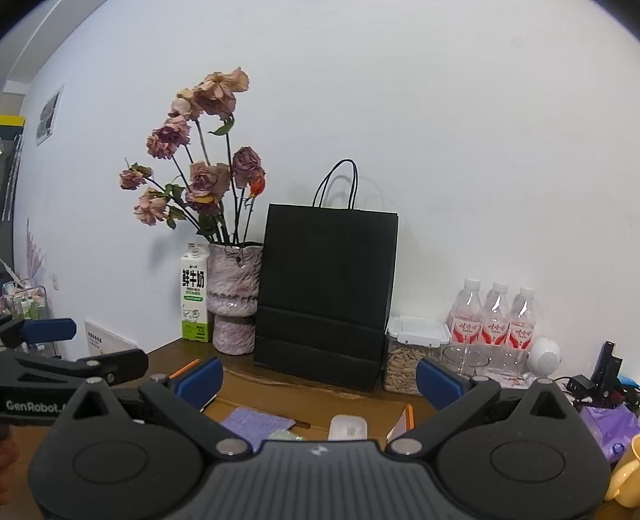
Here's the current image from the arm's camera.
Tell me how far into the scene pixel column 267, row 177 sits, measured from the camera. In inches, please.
Roughly 25.7 in.
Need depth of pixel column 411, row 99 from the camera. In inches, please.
About 20.5 in.
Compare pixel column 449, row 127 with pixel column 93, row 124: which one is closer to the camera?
Pixel column 449, row 127 is closest.
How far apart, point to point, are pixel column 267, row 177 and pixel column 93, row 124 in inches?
About 39.5 in.
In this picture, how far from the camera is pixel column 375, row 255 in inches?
About 19.5 in from the camera.
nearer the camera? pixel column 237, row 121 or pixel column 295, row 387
That's pixel column 295, row 387.
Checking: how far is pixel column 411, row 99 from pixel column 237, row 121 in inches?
Best guess: 16.8 in.
